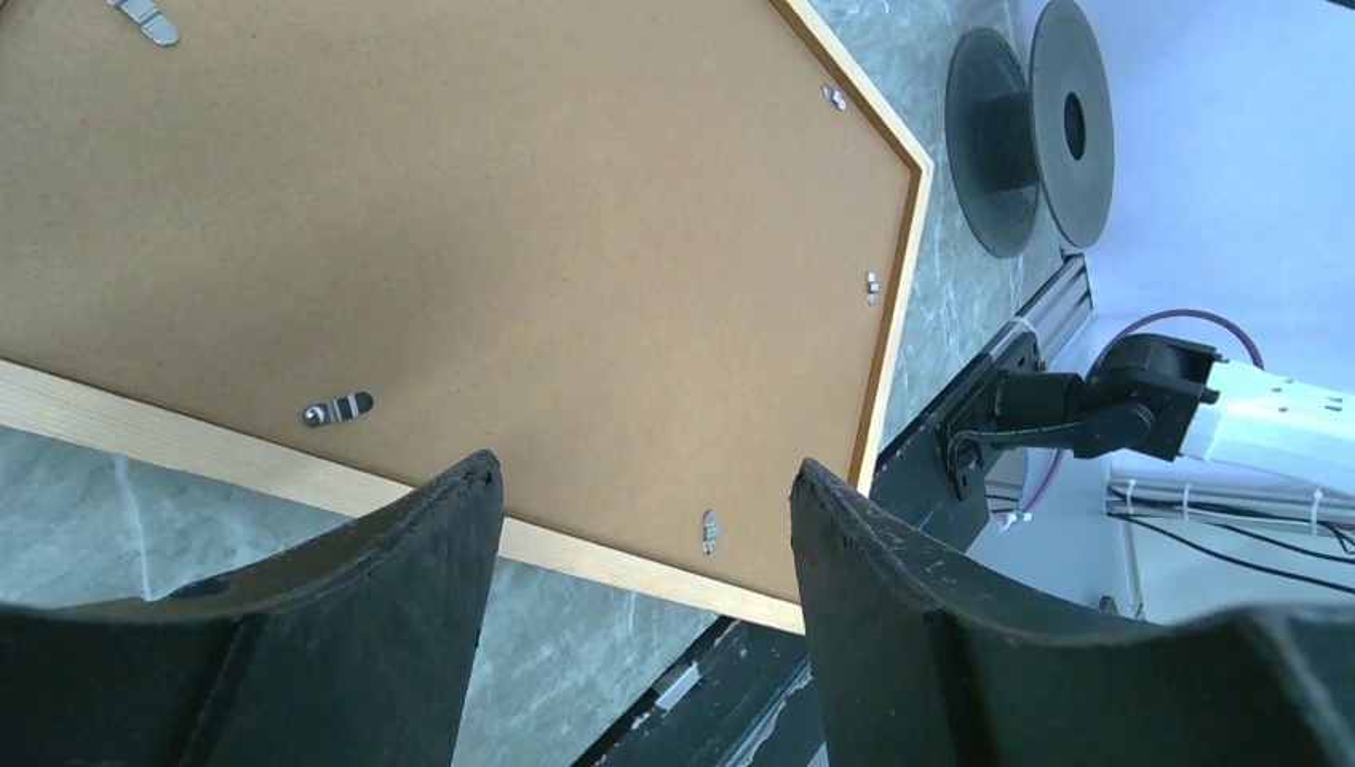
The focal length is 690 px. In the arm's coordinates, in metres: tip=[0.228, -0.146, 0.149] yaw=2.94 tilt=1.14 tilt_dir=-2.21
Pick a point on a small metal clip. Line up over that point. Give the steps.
Small metal clip: at (336, 411)
Going straight down, the gripper lands at: (413, 455)
Offset right in the picture: about -0.028 m
Offset up in the picture: about 0.015 m
Picture right, in the arm's axes = (cos(yaw), sin(yaw)) = (cos(2.94), sin(2.94)) = (-0.980, 0.200)
Picture up, in the arm's axes = (-sin(yaw), cos(yaw)) = (-0.200, -0.980)
Move = offset right * picture right + offset up * picture up = -0.028 * (-0.980, 0.200) + 0.015 * (-0.200, -0.980) = (0.024, -0.020) m
Target = tip + move = (0.228, -0.146) + (0.024, -0.020) = (0.252, -0.166) m
Length of the move = sqrt(0.024^2 + (-0.020)^2) = 0.031 m
Already lined up (within 0.02 m)? 0.031 >= 0.02, so no
